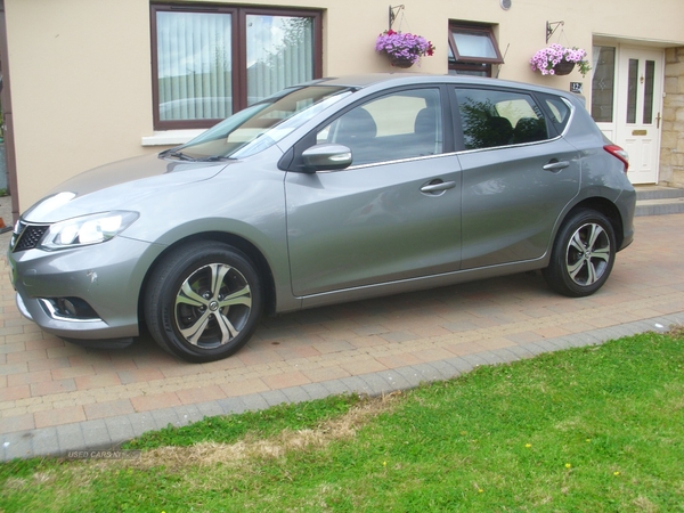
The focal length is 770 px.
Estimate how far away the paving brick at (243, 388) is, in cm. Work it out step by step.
Endpoints: (223, 390), (265, 383)
Physical size ≈ 23.9 cm
Apparent size = √((265 - 223)² + (390 - 383)²) = 43 px
Depth = focal length × physical size / apparent size = 770 × 23.9 / 43 = 428.0 cm
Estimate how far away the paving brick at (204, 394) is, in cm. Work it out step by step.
Endpoints: (178, 398), (224, 391)
Physical size ≈ 25.2 cm
Apparent size = √((224 - 178)² + (398 - 391)²) = 47 px
Depth = focal length × physical size / apparent size = 770 × 25.2 / 47 = 412.9 cm
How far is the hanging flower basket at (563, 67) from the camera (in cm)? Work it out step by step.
Endpoints: (553, 67), (574, 67)
Physical size ≈ 29.6 cm
Apparent size = 574 - 553 = 21 px
Depth = focal length × physical size / apparent size = 770 × 29.6 / 21 = 1085.3 cm
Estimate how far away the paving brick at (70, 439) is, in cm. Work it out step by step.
Endpoints: (65, 424), (65, 452)
Physical size ≈ 13.3 cm
Apparent size = 452 - 424 = 28 px
Depth = focal length × physical size / apparent size = 770 × 13.3 / 28 = 365.8 cm
